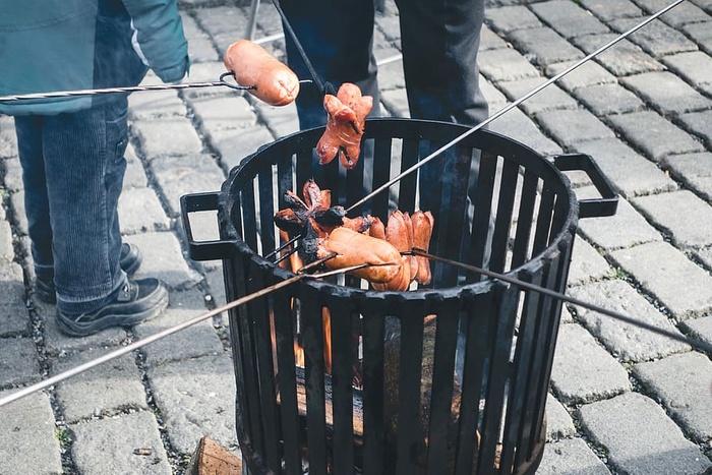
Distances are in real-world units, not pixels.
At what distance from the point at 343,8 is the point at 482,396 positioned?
158cm

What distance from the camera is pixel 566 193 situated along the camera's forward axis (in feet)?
7.03

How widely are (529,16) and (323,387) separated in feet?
15.1

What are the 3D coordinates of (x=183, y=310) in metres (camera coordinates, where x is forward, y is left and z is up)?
(3.66, 0.75, -0.32)

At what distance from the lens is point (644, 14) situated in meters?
5.89

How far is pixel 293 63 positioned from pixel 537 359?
1.95 m

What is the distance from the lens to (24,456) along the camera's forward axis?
297 cm

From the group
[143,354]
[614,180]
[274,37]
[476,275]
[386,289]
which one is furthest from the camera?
[274,37]

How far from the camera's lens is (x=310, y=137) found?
249 cm

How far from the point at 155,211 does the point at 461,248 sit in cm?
201

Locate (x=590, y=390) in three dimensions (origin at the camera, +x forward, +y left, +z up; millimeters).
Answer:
(3221, -895, -582)

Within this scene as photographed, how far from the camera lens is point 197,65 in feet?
17.7

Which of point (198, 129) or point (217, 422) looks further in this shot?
point (198, 129)

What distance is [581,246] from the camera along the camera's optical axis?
3963mm

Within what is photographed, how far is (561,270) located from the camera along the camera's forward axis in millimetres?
2053

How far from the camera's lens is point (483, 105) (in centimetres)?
343

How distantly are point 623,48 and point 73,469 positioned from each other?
430 centimetres

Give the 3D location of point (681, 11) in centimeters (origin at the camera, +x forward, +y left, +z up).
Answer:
(596, -230, 160)

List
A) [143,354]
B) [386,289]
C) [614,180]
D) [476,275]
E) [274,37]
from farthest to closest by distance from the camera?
1. [274,37]
2. [614,180]
3. [143,354]
4. [476,275]
5. [386,289]

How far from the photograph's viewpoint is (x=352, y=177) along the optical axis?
281cm

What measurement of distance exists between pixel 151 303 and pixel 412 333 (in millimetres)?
1973

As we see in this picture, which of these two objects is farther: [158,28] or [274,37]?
[274,37]

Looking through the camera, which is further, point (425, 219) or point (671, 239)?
point (671, 239)
